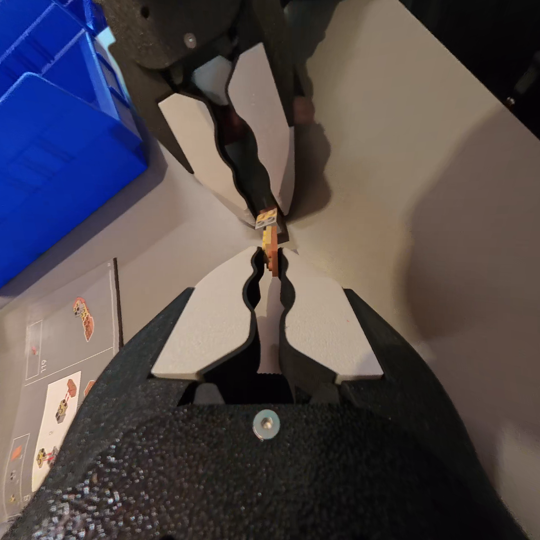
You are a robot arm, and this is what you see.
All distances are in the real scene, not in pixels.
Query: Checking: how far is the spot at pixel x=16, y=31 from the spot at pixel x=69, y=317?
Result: 325 millimeters
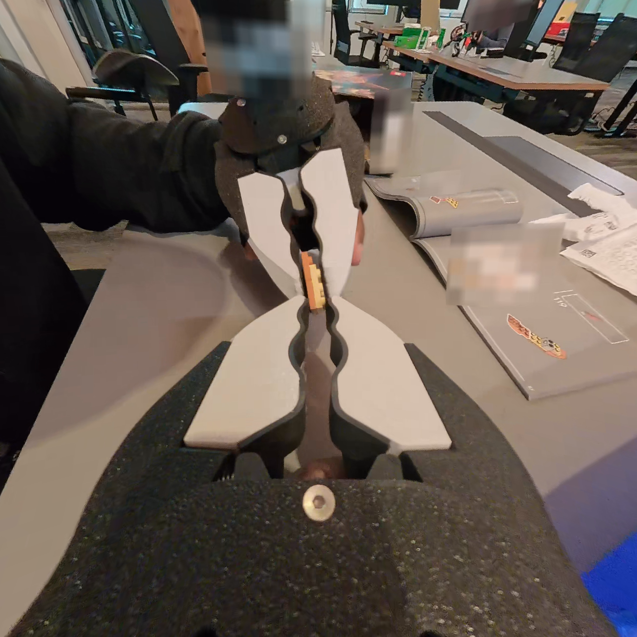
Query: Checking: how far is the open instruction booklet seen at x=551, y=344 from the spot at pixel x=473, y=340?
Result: 62 millimeters
